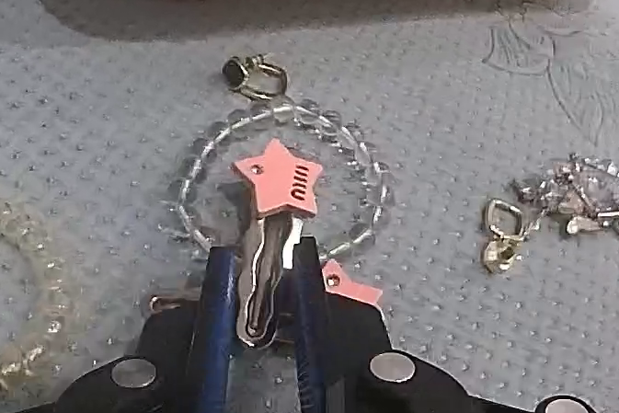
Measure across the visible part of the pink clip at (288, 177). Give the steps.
Real span ≈ 1.9 cm
Edges: (244, 178), (317, 177)
Span in pixels = sqrt((317 - 244)^2 + (178 - 177)^2) = 73 px
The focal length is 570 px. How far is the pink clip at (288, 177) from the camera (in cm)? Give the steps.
Distance from the camera = focal length * real span / span in pixels = 570 * 1.9 / 73 = 14.8 cm
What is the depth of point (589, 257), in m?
0.161
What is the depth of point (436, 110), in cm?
18.9
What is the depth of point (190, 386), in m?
0.073
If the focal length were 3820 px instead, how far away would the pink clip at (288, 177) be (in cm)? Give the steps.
Distance from the camera = focal length * real span / span in pixels = 3820 * 1.9 / 73 = 99.4 cm
